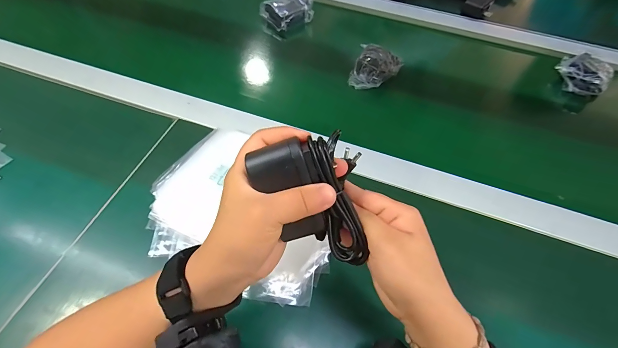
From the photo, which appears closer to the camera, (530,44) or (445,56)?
(530,44)

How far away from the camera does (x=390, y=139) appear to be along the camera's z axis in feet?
2.732

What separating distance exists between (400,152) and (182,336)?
72.6 cm

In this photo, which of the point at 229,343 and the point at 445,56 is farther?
the point at 445,56

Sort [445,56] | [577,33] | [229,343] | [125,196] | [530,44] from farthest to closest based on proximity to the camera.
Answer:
1. [445,56]
2. [577,33]
3. [530,44]
4. [125,196]
5. [229,343]

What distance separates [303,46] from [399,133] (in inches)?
26.43

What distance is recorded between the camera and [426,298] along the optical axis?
0.665 ft

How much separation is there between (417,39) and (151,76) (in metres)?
1.272

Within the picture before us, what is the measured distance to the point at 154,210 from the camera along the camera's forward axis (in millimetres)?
384

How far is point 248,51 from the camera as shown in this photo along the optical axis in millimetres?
1575

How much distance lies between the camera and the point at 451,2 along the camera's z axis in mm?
722

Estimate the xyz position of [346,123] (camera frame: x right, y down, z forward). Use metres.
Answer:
(0.111, -0.149, 0.875)

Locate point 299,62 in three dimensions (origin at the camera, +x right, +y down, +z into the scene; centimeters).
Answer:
(-4.2, -48.7, 129.6)

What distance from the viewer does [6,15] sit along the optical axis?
1.222m

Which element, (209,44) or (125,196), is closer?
(125,196)

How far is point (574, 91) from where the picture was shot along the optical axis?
563mm

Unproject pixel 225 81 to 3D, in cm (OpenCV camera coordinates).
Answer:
(-45.8, -50.9, 163.6)

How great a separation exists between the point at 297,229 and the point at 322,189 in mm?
41

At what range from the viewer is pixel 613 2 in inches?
34.33

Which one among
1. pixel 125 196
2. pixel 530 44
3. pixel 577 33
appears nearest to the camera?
pixel 125 196

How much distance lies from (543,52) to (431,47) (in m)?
0.654

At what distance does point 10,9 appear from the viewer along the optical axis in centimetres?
115.4

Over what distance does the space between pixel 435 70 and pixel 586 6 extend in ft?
1.538
